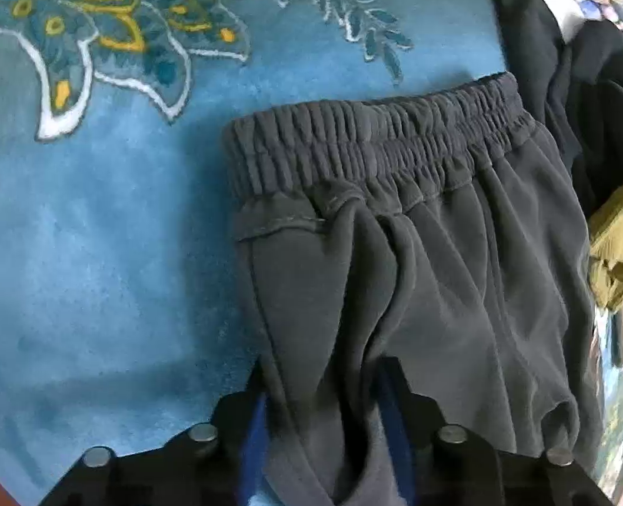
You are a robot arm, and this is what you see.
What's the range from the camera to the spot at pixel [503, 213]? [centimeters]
18.4 centimeters
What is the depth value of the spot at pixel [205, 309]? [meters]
0.124 meters
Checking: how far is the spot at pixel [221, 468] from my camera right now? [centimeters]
6.8 centimeters
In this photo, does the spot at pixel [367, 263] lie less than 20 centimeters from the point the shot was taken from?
yep
